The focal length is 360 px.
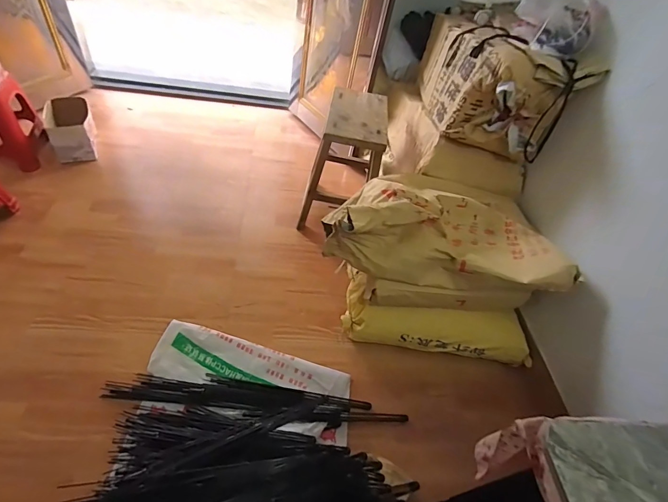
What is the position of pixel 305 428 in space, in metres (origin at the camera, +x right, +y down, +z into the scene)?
(-0.088, 0.531, 1.066)

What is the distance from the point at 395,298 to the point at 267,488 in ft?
2.12

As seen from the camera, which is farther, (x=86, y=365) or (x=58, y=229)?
(x=58, y=229)

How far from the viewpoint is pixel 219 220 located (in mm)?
1672

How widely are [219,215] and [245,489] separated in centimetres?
117.1

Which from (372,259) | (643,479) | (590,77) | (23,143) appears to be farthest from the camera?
(23,143)

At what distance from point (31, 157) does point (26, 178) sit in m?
0.13

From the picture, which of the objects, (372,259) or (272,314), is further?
(272,314)

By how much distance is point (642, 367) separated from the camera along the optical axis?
107.1 centimetres

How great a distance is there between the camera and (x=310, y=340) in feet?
4.40

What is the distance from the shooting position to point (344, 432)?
1141 millimetres

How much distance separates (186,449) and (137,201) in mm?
1193

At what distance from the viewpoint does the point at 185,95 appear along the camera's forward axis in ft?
8.27

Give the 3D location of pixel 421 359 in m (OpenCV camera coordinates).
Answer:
(0.317, 0.401, 1.346)

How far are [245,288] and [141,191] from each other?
29.49 inches

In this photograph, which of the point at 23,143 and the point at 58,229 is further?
the point at 23,143

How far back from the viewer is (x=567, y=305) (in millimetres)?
1286

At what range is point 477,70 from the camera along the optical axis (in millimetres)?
1250

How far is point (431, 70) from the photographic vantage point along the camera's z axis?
1.59 m

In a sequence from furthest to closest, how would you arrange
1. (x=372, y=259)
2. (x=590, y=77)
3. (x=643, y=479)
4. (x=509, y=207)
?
(x=509, y=207), (x=590, y=77), (x=372, y=259), (x=643, y=479)

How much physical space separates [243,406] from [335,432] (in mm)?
300

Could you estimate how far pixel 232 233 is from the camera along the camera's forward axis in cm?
165.4

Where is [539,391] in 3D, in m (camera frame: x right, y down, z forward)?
(0.739, 0.512, 1.355)
